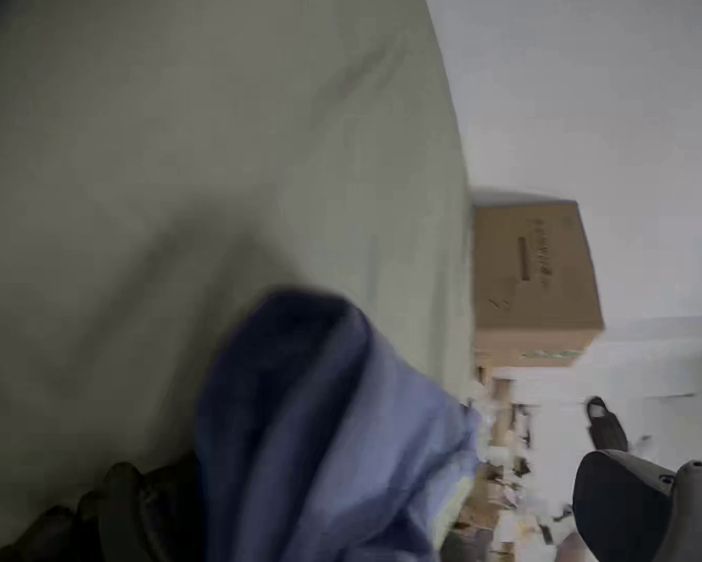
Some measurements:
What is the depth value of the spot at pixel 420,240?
334 millimeters.

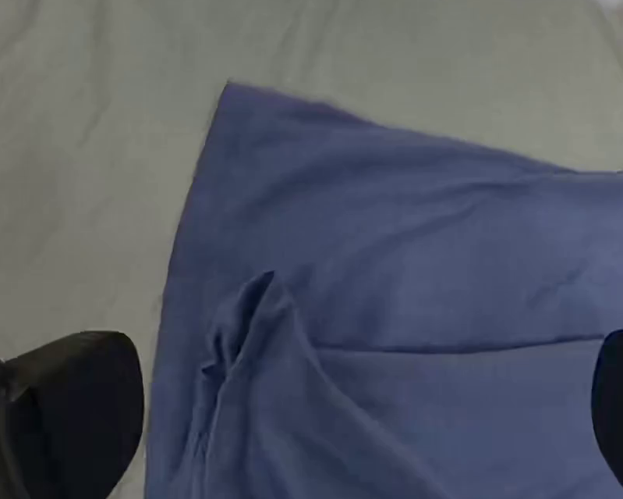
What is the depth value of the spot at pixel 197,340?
226 millimeters.

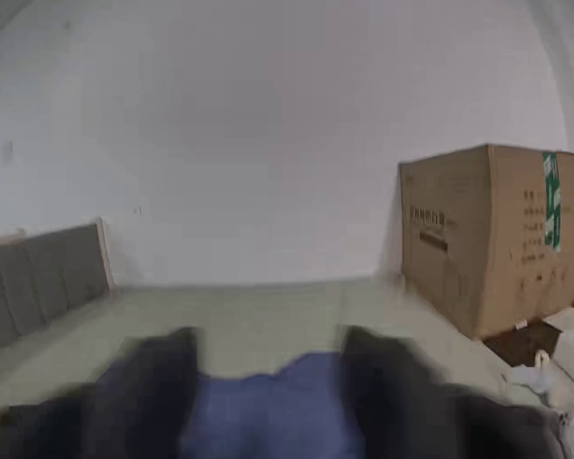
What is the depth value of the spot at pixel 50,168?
1117 millimeters.

